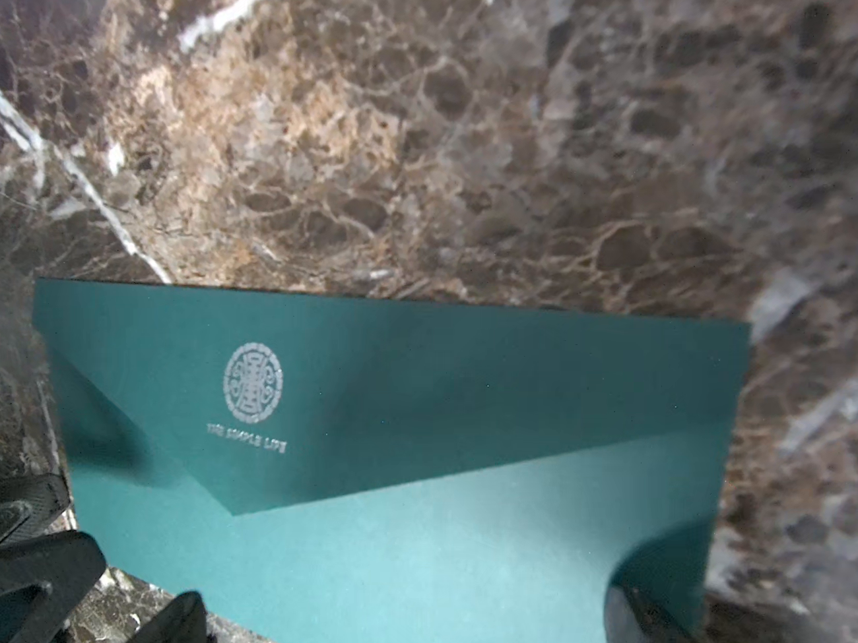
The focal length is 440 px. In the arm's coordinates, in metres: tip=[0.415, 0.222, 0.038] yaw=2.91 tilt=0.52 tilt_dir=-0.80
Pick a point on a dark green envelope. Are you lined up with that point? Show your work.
Dark green envelope: at (400, 475)
Where the gripper would land: (445, 551)
Offset right in the image ~ -0.011 m
Offset up in the image ~ 0.019 m
Image right, in the arm's axes = (cos(yaw), sin(yaw)) = (cos(2.91), sin(2.91)) = (-0.973, 0.230)
Image up, in the arm's axes = (-sin(yaw), cos(yaw)) = (-0.230, -0.973)
Move = offset right * image right + offset up * image up = -0.011 * (-0.973, 0.230) + 0.019 * (-0.230, -0.973) = (0.006, -0.021) m
Goal = tip + move = (0.415, 0.222) + (0.006, -0.021) = (0.421, 0.201) m
Distance to move = sqrt(0.006**2 + (-0.021)**2) = 0.022 m
Lined up (within 0.02 m)? 0.022 >= 0.02, so no
